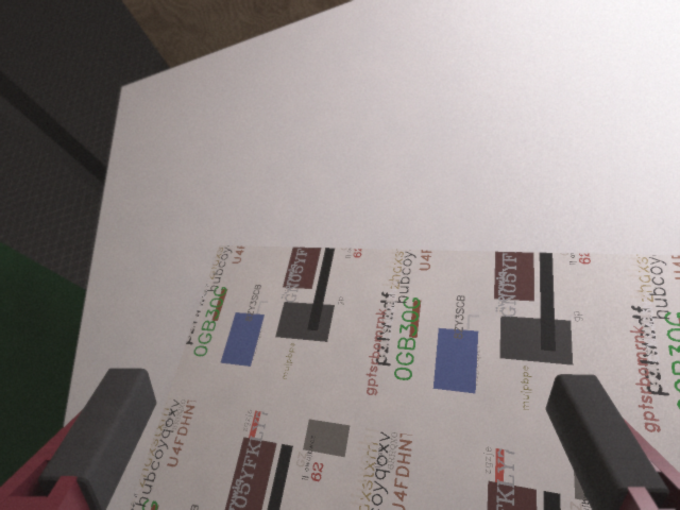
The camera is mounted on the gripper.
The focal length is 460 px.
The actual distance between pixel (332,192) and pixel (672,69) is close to 21.5cm.
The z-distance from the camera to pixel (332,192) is 29.9cm.
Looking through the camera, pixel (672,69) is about 27.1cm away.
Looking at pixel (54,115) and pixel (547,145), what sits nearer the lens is pixel (547,145).
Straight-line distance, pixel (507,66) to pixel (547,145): 7.5cm.
